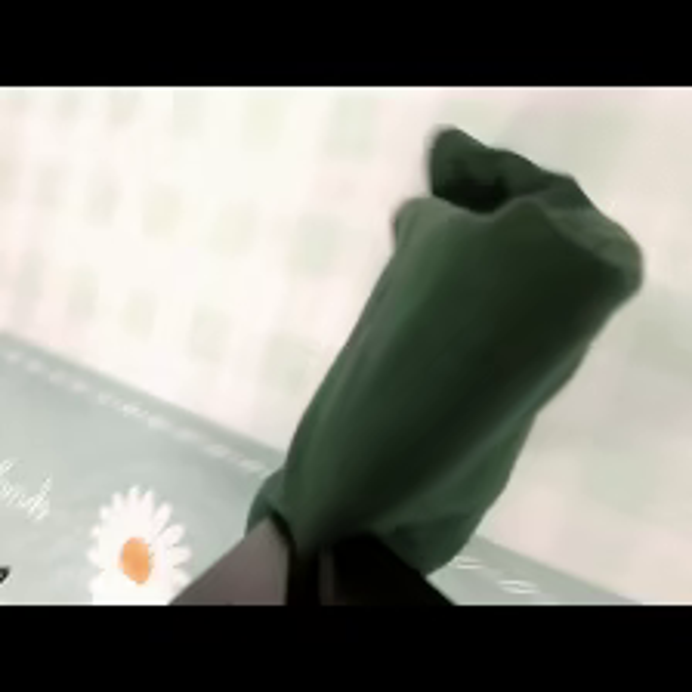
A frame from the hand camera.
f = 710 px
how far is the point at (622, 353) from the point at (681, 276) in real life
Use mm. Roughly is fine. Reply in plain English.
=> A string stretched from the point at (681, 276) to the point at (622, 353) would measure 46 millimetres.
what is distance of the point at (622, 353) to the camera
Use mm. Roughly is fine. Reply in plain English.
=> The depth of the point at (622, 353) is 371 millimetres.
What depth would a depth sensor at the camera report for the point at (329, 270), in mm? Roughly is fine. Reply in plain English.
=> From where the picture was taken, the point at (329, 270) is about 482 millimetres away.
